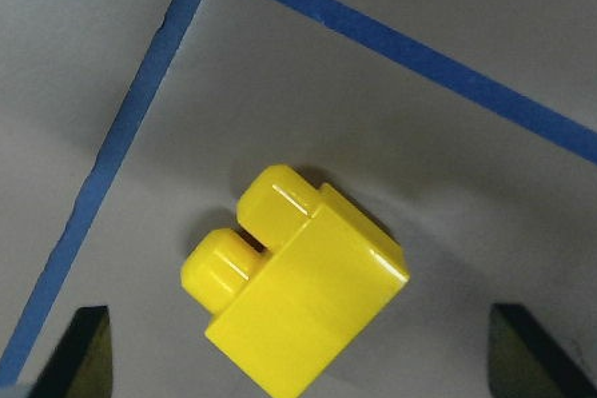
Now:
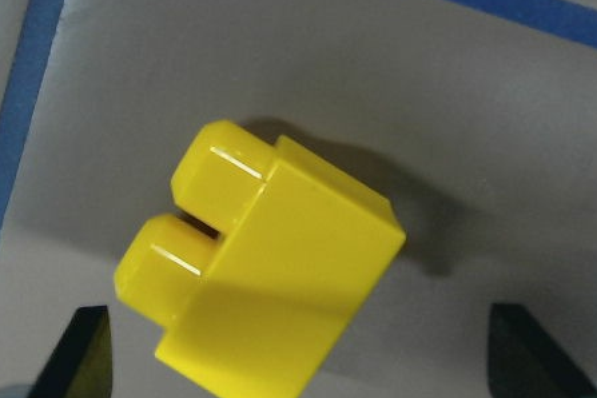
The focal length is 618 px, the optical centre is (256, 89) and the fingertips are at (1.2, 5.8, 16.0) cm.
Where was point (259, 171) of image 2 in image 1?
[307, 209]
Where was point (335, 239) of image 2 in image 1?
[357, 271]
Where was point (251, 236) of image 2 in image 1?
[292, 257]
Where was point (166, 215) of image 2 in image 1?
[228, 229]
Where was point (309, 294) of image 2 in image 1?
[331, 309]
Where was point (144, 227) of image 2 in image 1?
[210, 234]
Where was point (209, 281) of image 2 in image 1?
[253, 285]
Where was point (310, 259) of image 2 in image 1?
[336, 283]
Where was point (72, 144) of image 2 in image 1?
[163, 161]
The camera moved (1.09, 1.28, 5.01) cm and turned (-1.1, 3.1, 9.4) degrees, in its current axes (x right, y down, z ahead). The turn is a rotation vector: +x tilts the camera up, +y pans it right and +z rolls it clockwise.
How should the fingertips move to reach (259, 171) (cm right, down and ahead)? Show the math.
Same point in image 1: (307, 209)
Lens distortion: small
Without the rotation = (307, 209) rotated by (1.1, -3.1, -9.4) degrees = (291, 189)
Disparity in x = 291 − 259 = 32 px
Pixels from centre = 291 − 256 = 35 px
Depth = (focal length × move right − pixels from centre × move ahead) ÷ disparity = (618 × 1.09 − 35 × 5.01) ÷ 32 = (673.62 − 175.35) ÷ 32 = 498.27 ÷ 32 = 15.6 cm
Right of the camera = (x − centre x) × depth ÷ focal length = (259 − 256) × 15.6 ÷ 618 = 0.1 cm
Down from the camera = (y − centre y) × depth ÷ focal length = (171 − 89) × 15.6 ÷ 618 = 2.1 cm
Offset = (right, down, depth) − fingertips = (0.1, 2.1, 15.6) − (1.2, 5.8, 16.0) = (-1.1, -3.7, -0.4) cm
Between the fingers? no
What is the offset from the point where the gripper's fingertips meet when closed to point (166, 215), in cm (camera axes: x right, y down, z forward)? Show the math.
Same point in image 1: (228, 229)
Lens distortion: small
Without the rotation = (228, 229) rotated by (1.1, -3.1, -9.4) degrees = (217, 222)
Disparity in x = 217 − 166 = 51 px
Pixels from centre = 217 − 256 = -39 px
Depth = (focal length × move right − pixels from centre × move ahead) ÷ disparity = (618 × 1.09 − (-39) × 5.01) ÷ 51 = (673.62 − (-195.39)) ÷ 51 = 869.01 ÷ 51 = 17.0 cm
Right of the camera = (x − centre x) × depth ÷ focal length = (166 − 256) × 17.0 ÷ 618 = -2.5 cm
Down from the camera = (y − centre y) × depth ÷ focal length = (215 − 89) × 17.0 ÷ 618 = 3.5 cm
Offset = (right, down, depth) − fingertips = (-2.5, 3.5, 17.0) − (1.2, 5.8, 16.0) = (-3.7, -2.3, 1.0) cm
Between the fingers? no
